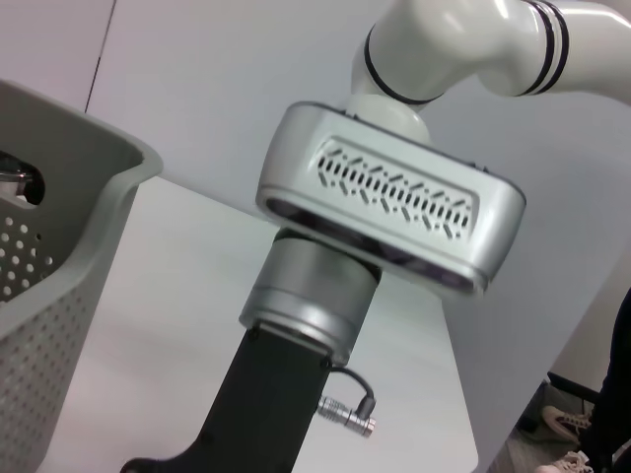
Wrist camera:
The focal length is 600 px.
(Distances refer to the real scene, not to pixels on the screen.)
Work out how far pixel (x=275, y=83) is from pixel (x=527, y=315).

approximately 49.3 centimeters

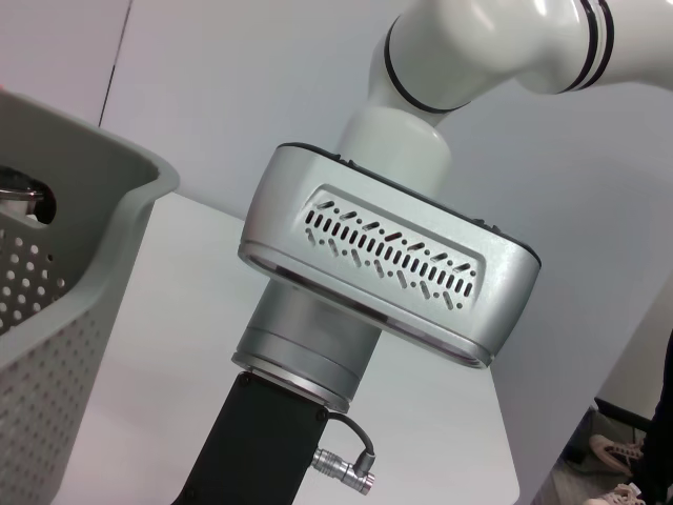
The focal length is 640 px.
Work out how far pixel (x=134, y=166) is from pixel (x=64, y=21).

approximately 55.5 centimeters

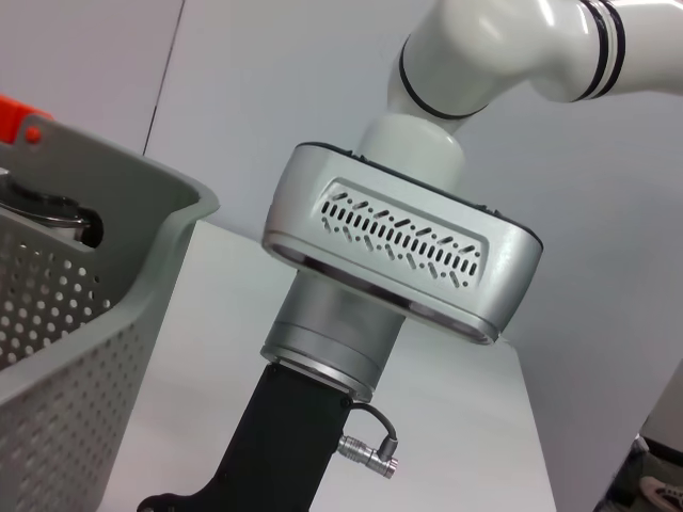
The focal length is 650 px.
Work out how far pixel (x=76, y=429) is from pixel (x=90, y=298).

approximately 11.8 centimeters

